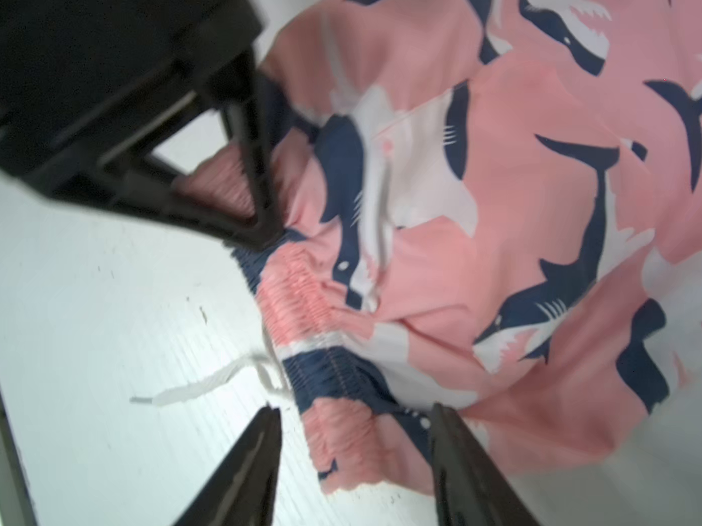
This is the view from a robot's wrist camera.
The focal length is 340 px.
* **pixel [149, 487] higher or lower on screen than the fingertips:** Lower.
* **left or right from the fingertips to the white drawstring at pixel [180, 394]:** Left.
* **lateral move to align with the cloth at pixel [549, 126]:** Right by 9 centimetres.
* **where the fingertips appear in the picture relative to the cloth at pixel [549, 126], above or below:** Below.
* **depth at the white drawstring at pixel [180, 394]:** 18 centimetres.
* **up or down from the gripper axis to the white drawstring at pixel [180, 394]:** Down.
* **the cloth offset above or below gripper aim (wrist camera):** Up by 6 centimetres.
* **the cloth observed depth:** 16 centimetres.
